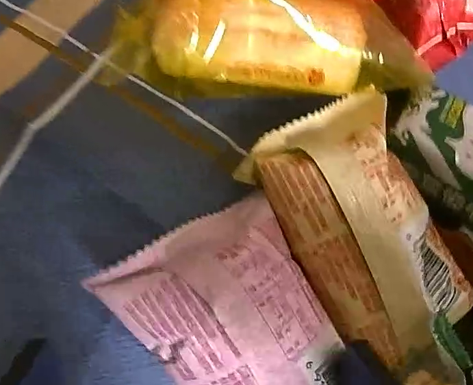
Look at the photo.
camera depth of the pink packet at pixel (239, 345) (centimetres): 10.2
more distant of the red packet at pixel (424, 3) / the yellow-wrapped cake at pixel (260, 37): red packet
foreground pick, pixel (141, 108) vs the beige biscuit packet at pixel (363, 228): beige biscuit packet at pixel (363, 228)
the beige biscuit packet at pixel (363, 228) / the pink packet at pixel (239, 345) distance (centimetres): 5.1
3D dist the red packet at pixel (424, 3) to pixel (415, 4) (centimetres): 0.4
